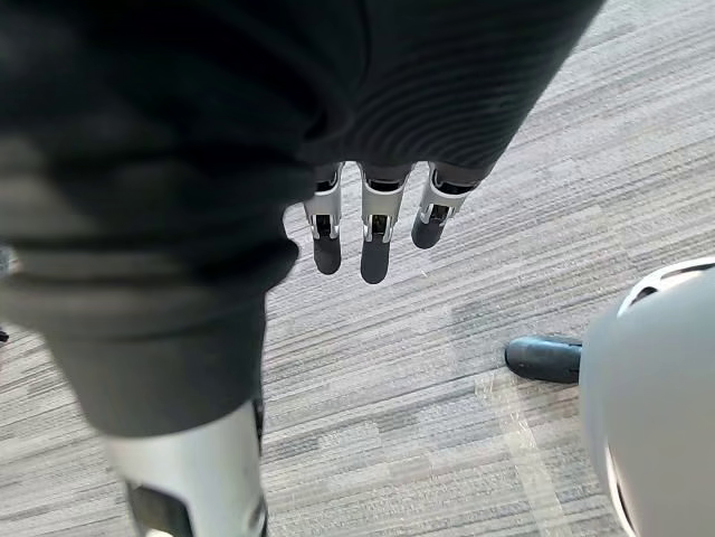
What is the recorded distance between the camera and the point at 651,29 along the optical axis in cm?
56.1

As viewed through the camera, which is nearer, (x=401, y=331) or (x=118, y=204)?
(x=118, y=204)

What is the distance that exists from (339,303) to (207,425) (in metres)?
0.56

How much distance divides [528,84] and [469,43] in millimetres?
20

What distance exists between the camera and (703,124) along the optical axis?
504 millimetres

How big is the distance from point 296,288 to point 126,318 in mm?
602

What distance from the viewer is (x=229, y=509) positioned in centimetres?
5.7

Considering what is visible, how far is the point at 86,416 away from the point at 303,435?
1.879 feet

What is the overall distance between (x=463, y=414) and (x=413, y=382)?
3.32 inches

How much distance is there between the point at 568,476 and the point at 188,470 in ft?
1.85

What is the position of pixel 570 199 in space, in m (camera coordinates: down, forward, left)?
(-0.127, 0.538, -0.354)

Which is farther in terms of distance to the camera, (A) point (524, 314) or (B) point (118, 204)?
(A) point (524, 314)

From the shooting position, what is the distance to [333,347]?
59.2 cm

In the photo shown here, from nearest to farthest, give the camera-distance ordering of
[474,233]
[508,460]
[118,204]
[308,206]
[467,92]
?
[118,204] < [467,92] < [308,206] < [508,460] < [474,233]

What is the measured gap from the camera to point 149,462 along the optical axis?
0.05 meters

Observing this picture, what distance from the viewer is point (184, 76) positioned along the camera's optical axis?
3.9cm

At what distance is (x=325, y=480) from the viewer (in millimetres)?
540

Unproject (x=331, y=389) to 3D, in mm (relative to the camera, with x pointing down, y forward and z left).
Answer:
(187, 574, 27)

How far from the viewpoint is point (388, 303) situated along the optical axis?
0.58 m

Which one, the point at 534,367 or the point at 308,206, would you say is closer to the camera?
the point at 308,206

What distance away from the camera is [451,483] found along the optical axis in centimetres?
48.9

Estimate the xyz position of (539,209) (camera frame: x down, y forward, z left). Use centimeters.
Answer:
(-11.3, 54.9, -31.0)

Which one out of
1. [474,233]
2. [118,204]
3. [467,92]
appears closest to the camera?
[118,204]
